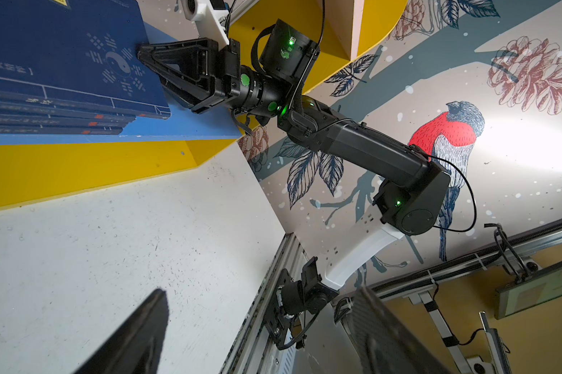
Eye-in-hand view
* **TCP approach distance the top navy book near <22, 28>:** 12 centimeters.
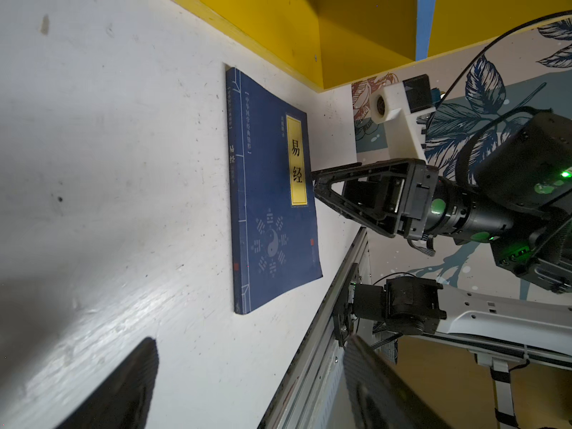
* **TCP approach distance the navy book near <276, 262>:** 13 centimeters.
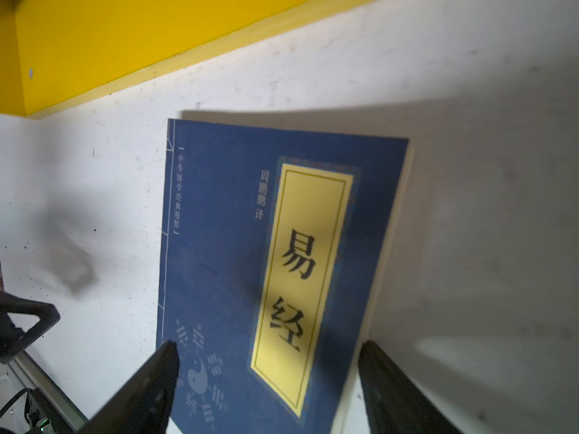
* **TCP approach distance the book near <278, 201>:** 3 centimeters.
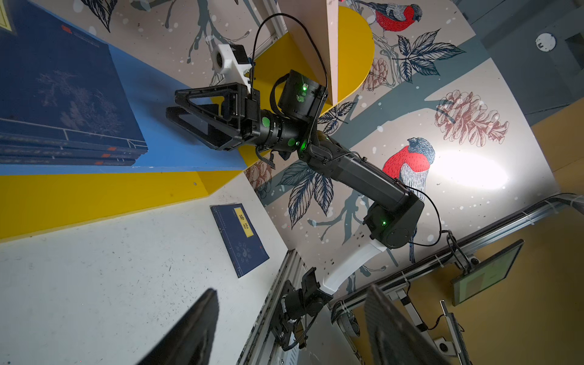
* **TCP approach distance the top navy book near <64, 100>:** 12 centimeters.
